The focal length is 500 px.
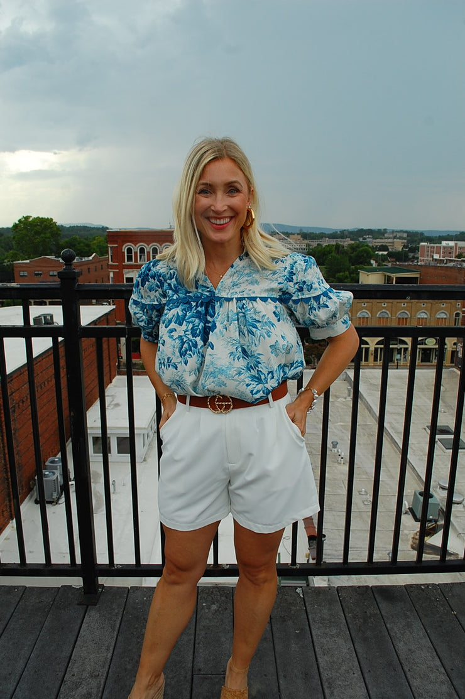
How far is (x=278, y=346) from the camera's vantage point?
1.35 m

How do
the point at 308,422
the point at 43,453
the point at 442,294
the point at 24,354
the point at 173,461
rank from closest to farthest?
the point at 173,461 < the point at 442,294 < the point at 24,354 < the point at 43,453 < the point at 308,422

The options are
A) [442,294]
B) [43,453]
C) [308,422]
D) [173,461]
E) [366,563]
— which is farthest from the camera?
[308,422]

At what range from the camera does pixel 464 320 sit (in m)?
32.4

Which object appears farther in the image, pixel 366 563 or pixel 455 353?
pixel 455 353

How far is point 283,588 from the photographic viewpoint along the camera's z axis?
6.93 ft

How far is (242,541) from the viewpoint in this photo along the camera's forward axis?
1.46 m

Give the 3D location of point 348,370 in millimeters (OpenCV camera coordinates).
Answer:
(6982, 1287, 30219)

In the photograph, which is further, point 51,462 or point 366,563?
point 51,462

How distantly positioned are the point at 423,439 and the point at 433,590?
20283 mm

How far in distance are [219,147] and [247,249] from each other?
0.92ft

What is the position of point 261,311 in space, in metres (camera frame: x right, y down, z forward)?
(0.08, -0.10, 1.36)

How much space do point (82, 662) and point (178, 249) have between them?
4.73 feet

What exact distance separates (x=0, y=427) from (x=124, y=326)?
1125cm

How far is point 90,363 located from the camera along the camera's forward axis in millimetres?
16062

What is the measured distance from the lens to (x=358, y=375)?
6.30ft

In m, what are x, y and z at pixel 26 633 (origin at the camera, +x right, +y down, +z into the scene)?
(-0.76, 1.05, 1.85)

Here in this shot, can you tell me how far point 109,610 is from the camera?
197 centimetres

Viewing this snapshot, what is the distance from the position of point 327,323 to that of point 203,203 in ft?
1.60

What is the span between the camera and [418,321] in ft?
105

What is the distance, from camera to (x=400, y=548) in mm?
13102

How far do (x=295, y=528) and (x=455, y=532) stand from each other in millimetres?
13412

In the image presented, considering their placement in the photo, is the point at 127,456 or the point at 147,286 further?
the point at 127,456
